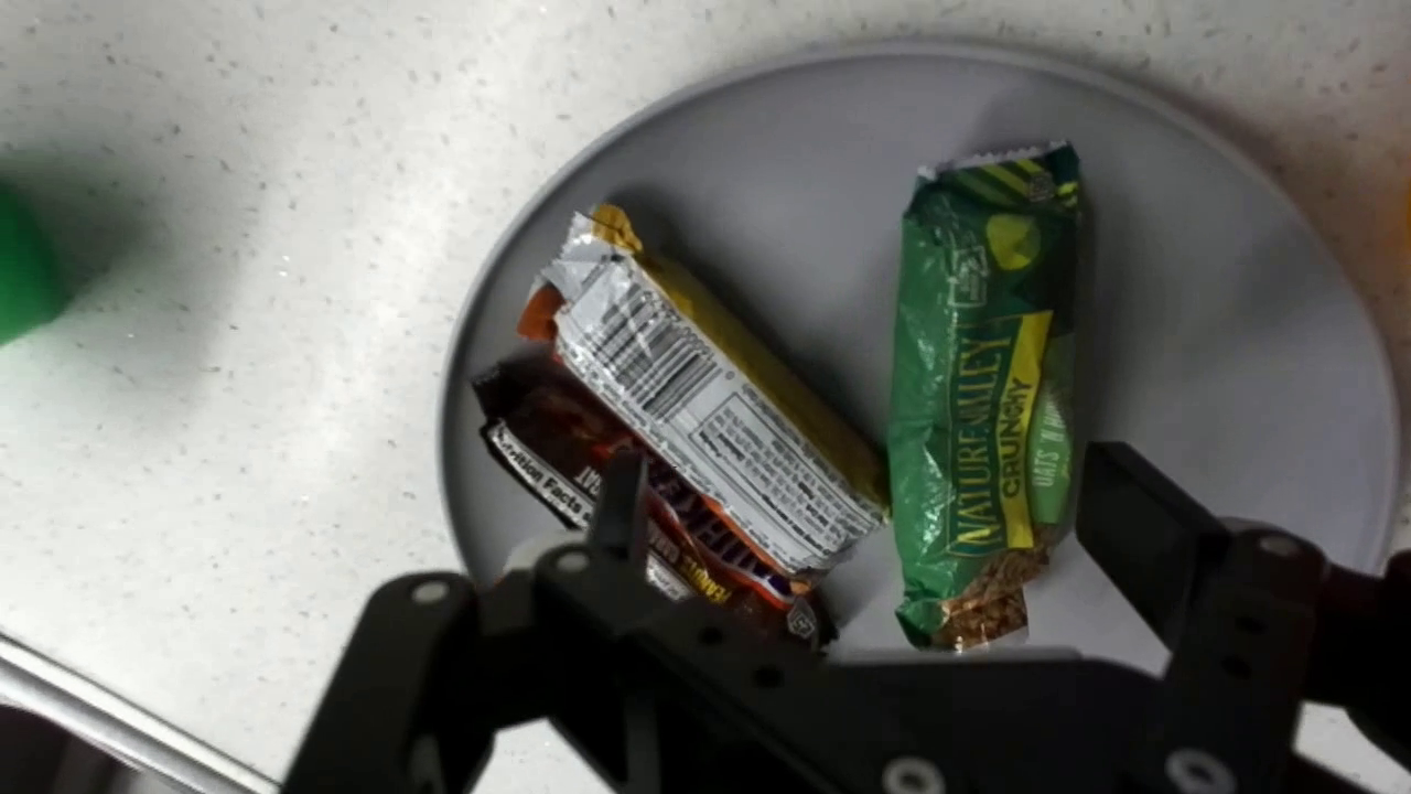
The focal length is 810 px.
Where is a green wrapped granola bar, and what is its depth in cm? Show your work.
Location: (977, 387)
Endpoints: (891, 392), (1070, 398)
Apparent span = √((1070 - 891)² + (398 - 392)²) = 179 px
Real span ≈ 4.1 cm
Distance from the camera = focal length · real span / apparent span = 810 · 4.1 / 179 = 18.6 cm
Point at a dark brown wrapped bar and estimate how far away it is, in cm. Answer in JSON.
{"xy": [552, 415], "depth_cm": 22.2}
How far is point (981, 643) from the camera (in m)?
0.210
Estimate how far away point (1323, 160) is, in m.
0.188
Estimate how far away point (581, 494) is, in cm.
22.3
